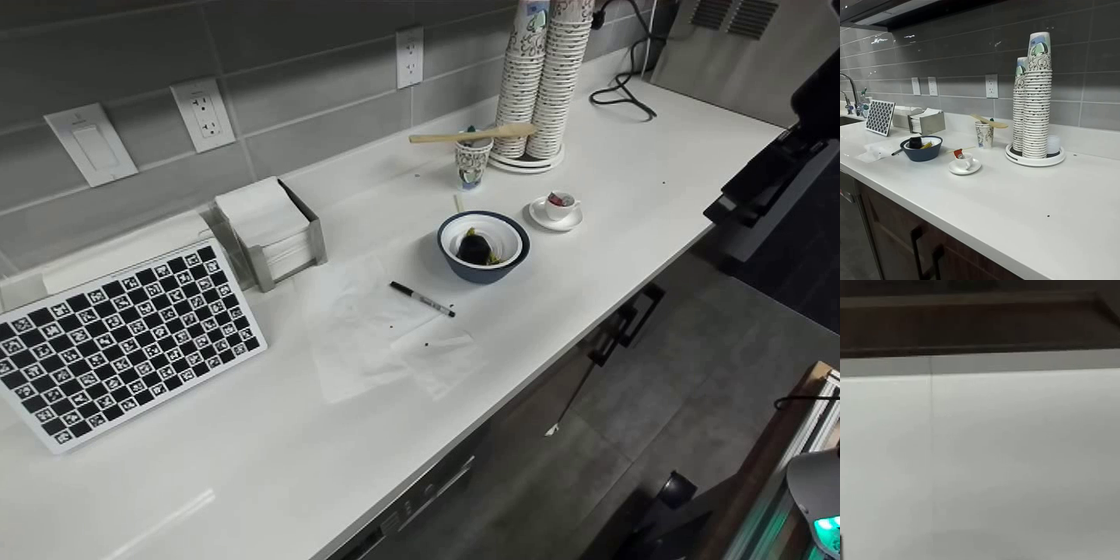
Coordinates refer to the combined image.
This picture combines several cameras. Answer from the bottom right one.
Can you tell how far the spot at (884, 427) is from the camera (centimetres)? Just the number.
46.8

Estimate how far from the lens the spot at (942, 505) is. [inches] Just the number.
19.9

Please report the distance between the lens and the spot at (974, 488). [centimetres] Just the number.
50.0

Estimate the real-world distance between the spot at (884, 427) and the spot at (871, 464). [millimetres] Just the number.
34

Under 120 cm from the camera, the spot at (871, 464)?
yes

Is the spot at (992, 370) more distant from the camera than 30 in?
no

